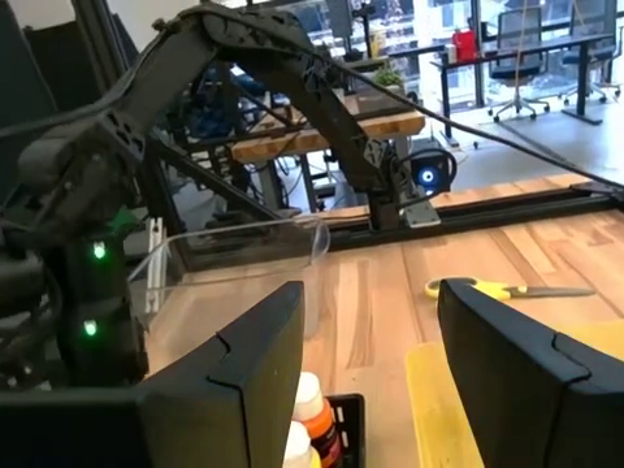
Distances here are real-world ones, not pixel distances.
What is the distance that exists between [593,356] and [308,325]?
0.464 m

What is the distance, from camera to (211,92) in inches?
73.69

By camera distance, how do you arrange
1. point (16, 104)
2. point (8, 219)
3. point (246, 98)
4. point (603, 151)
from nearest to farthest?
point (8, 219), point (246, 98), point (16, 104), point (603, 151)

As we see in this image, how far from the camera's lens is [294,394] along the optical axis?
0.093 meters

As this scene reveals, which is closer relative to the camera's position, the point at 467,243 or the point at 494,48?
the point at 467,243

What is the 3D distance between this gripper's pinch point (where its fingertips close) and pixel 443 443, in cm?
29.8

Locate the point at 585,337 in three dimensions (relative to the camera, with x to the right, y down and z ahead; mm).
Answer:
(231, 87, 340)

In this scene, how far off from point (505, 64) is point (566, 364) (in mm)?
5001

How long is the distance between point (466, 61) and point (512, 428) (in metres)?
4.688

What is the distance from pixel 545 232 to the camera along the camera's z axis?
2.033 ft

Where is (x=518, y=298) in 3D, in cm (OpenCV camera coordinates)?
(24.8, 7.7, 49.3)

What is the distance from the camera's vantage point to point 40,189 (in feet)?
1.022

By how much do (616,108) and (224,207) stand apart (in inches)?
189.20

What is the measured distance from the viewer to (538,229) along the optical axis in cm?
63.2

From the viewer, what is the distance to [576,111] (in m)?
4.235

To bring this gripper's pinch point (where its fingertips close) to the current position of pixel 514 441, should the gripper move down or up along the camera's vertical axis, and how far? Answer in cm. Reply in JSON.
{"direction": "down", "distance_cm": 1.8}

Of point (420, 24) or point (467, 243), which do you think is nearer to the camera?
point (467, 243)

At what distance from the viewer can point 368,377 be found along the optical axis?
43.4cm

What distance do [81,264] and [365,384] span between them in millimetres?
278

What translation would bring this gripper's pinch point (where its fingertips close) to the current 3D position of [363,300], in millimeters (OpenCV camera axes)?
(51, 71, 453)

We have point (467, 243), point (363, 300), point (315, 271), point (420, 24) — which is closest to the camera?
point (315, 271)

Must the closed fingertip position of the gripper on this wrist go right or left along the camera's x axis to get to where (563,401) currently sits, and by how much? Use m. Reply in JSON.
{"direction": "right", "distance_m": 0.017}

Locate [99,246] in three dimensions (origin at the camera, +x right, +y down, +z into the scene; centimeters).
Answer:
(-15.9, 0.9, 33.0)

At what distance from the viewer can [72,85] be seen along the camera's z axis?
289.9cm

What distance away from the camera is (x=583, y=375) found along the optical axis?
0.191ft

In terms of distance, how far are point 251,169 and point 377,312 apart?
1.389 meters

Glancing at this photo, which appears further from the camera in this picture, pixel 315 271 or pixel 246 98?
pixel 246 98
